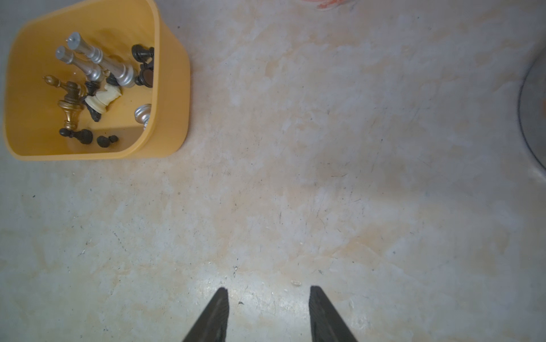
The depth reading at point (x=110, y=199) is 27.8 cm.
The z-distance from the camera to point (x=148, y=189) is 26.1 cm.
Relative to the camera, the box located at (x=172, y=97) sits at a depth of 20.6 cm.
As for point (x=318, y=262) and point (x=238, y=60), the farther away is point (x=238, y=60).
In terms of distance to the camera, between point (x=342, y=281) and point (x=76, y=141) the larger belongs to point (x=76, y=141).
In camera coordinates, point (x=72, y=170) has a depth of 30.3 cm.
